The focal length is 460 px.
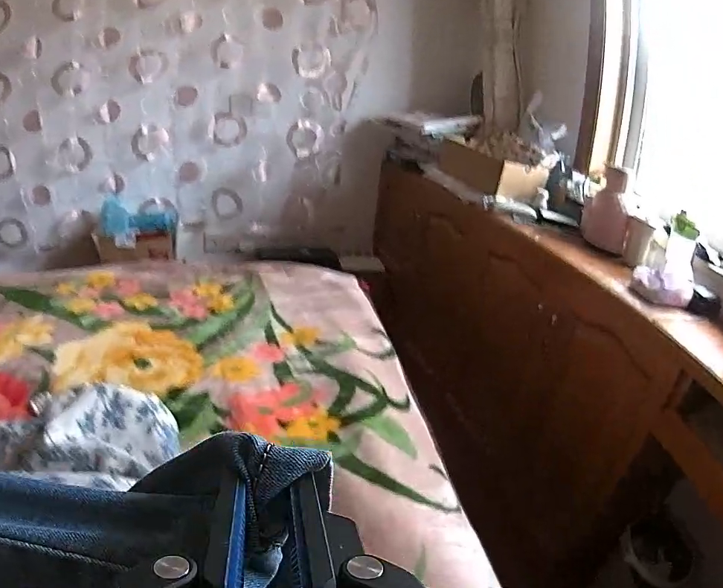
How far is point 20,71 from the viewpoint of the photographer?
123.3cm

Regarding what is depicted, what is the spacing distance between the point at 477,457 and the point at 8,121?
6.382 ft

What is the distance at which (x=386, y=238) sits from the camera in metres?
1.843

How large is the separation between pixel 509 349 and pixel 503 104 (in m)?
0.920

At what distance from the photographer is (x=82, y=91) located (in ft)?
4.487

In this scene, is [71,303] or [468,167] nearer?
[71,303]

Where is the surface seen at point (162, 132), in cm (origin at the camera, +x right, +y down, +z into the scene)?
(-68.8, -61.2, 154.9)

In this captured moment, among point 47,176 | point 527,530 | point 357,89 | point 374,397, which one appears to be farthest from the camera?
point 357,89

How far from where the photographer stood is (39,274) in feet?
3.244

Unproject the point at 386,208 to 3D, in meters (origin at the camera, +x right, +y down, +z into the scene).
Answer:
(0.104, -0.333, 1.835)

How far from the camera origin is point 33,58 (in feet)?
4.053

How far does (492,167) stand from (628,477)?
91.7cm

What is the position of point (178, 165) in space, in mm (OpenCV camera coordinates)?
(-651, -494, 1614)

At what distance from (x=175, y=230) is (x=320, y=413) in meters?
1.106

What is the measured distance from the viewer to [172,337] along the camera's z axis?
2.752 feet

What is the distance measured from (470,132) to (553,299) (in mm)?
825

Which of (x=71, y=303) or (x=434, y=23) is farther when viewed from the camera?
(x=434, y=23)

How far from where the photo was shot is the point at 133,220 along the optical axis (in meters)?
1.554

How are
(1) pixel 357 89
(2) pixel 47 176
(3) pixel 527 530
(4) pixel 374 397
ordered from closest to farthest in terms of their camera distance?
(4) pixel 374 397 → (3) pixel 527 530 → (2) pixel 47 176 → (1) pixel 357 89

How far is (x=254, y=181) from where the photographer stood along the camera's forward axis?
1714 mm

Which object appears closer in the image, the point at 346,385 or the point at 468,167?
the point at 346,385

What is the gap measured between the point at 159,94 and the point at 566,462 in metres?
1.696

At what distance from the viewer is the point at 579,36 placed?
50.73 inches
